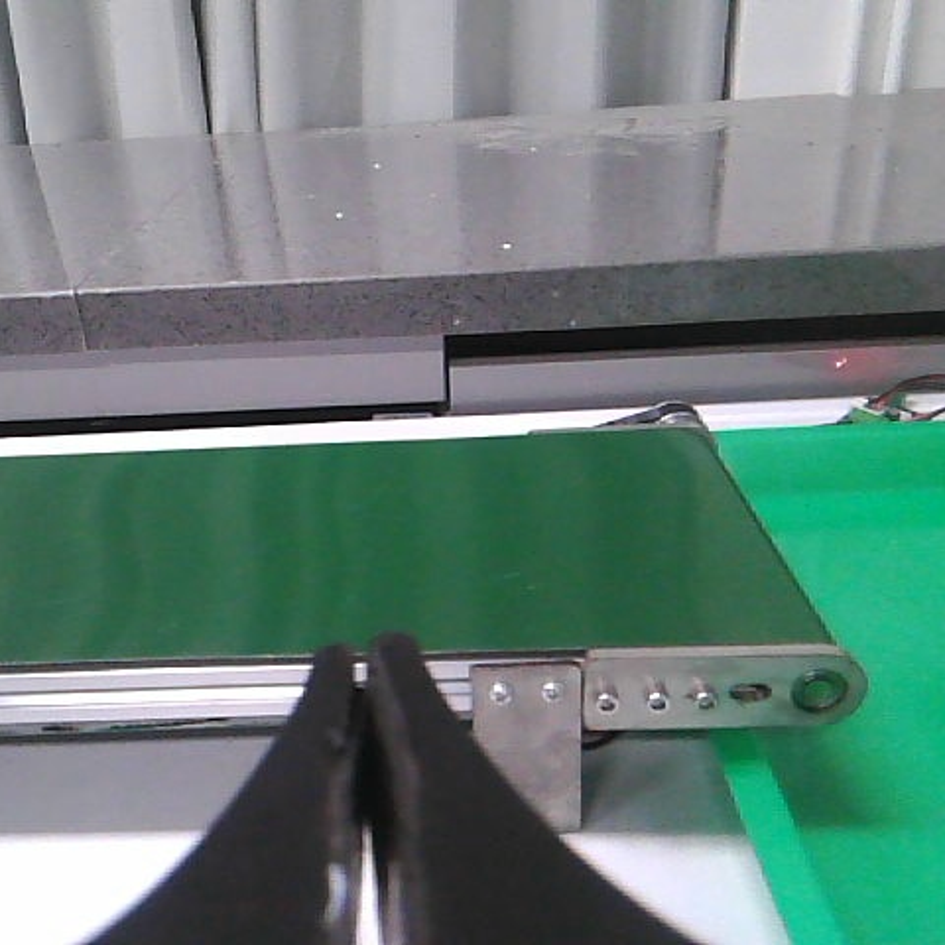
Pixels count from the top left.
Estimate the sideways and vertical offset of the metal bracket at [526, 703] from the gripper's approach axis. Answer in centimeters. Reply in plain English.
The in-plane displacement from the gripper axis to the metal bracket at [526, 703] amounts to 4.8 cm to the right and 10.5 cm down.

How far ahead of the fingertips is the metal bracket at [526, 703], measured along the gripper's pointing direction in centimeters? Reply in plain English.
Around 15.2 cm forward.

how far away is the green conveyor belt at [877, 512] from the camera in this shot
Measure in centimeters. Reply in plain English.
Maybe 46.9 cm.

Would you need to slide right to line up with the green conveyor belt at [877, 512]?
yes

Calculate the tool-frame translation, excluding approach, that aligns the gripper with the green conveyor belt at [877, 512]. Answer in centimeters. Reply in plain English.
The in-plane displacement from the gripper axis to the green conveyor belt at [877, 512] amounts to 24.4 cm to the right and 12.2 cm down.

